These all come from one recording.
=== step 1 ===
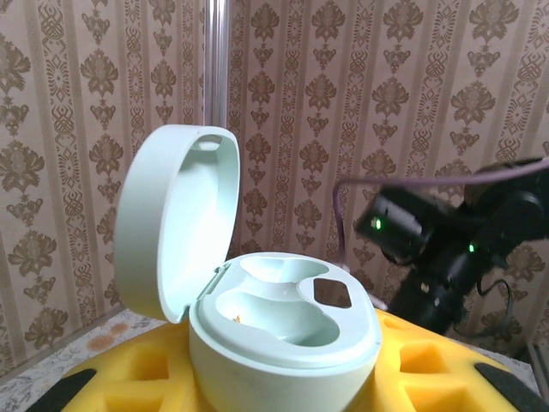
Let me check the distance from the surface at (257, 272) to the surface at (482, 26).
65.3cm.
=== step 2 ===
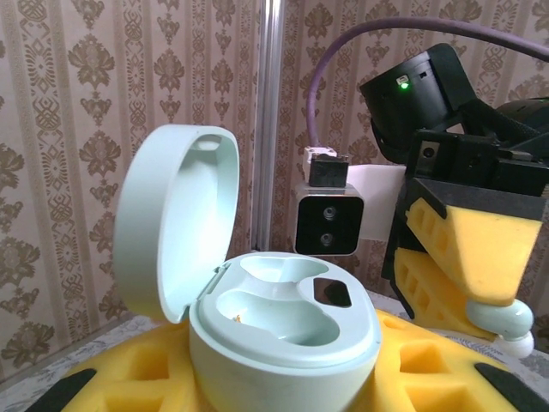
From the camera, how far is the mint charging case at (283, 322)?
7.2cm.
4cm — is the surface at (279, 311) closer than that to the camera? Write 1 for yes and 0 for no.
0
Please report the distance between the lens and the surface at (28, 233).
46.8cm.
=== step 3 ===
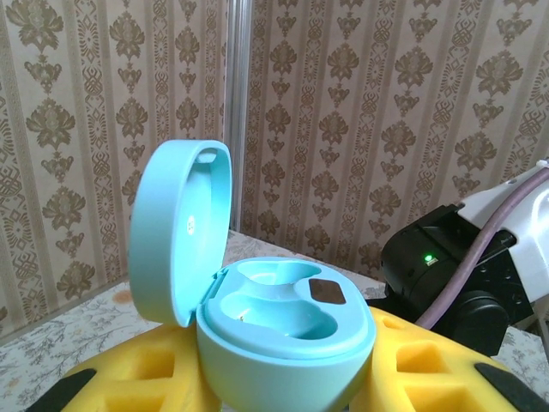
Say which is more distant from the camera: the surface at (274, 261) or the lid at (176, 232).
The surface at (274, 261).
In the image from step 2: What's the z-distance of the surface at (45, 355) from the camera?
52.4cm.
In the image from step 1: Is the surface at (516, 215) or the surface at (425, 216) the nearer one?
The surface at (516, 215).
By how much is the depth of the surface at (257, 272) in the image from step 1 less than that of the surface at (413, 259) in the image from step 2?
8.1cm.
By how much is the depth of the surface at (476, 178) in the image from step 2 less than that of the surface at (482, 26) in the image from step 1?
36.9cm.
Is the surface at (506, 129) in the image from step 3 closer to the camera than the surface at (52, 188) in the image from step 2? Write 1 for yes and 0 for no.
0
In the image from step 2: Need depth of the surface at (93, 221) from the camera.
54.5cm.
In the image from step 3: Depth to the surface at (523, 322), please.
64.9cm.
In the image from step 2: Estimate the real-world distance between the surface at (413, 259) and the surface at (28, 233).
51.5cm.
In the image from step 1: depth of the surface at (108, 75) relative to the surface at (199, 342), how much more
50.2cm.
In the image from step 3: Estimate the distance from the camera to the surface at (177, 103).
69.4cm.
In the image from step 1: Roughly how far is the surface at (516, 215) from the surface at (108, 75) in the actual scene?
60.9cm.
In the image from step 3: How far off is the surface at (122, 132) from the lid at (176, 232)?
61.8cm.
